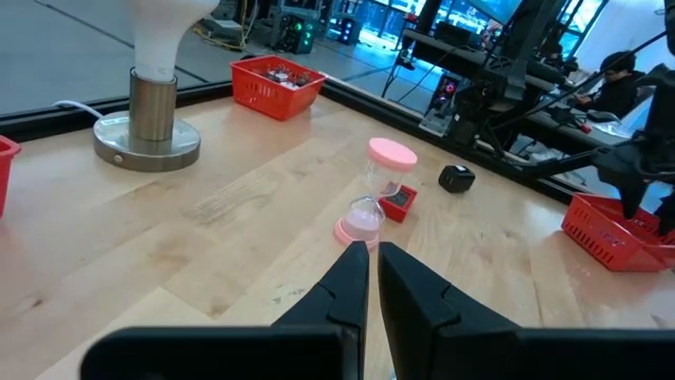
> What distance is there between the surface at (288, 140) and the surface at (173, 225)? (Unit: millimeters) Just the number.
231
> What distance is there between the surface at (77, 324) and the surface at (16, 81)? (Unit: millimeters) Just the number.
2678
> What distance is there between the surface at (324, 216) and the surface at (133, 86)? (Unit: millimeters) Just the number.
216
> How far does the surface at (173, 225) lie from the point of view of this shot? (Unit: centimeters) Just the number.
27.7
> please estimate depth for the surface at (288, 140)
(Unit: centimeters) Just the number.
47.5
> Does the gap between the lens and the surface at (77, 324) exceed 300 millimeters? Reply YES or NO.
NO
